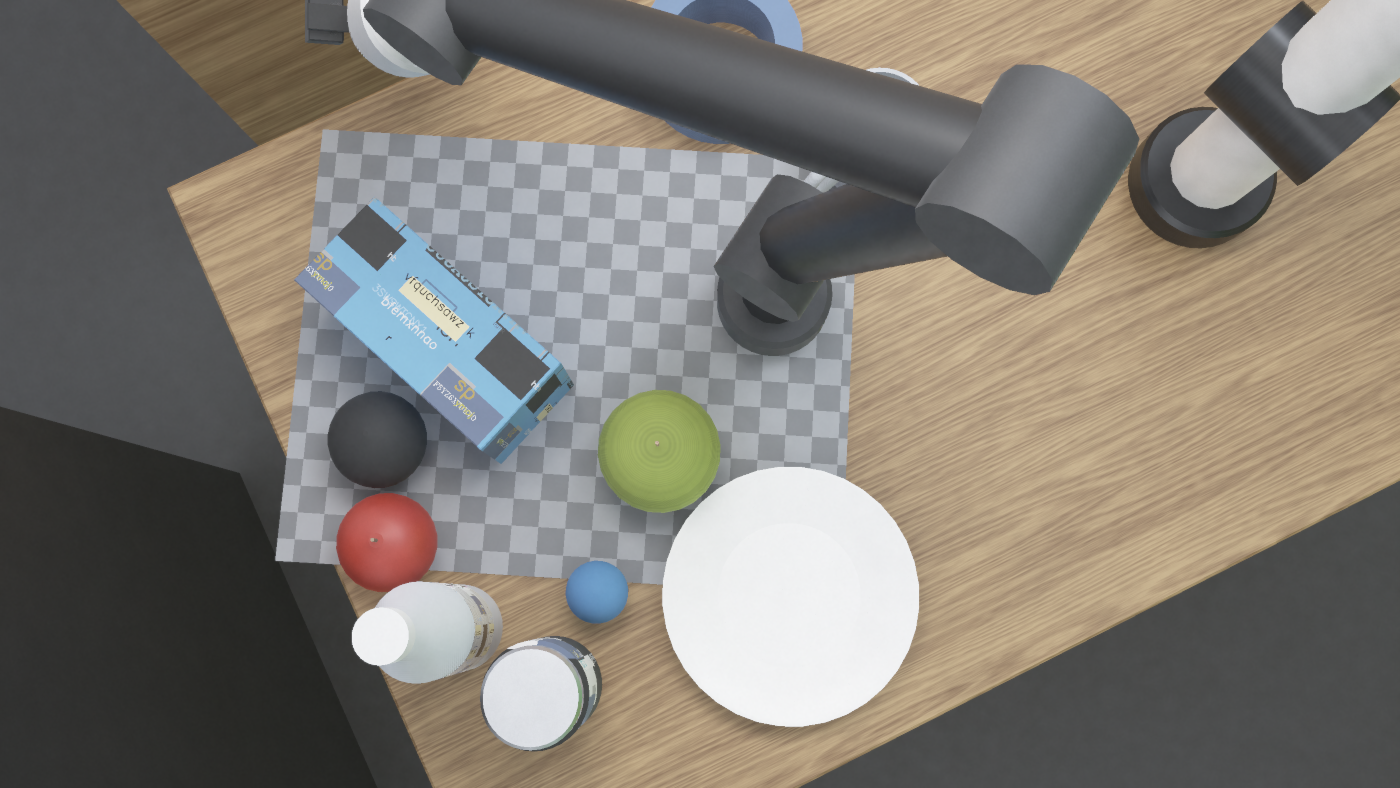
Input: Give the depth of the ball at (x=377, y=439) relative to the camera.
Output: 0.873 m.
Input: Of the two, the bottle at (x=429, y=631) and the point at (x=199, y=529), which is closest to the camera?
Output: The bottle at (x=429, y=631).
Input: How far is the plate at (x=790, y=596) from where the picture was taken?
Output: 0.918 m.
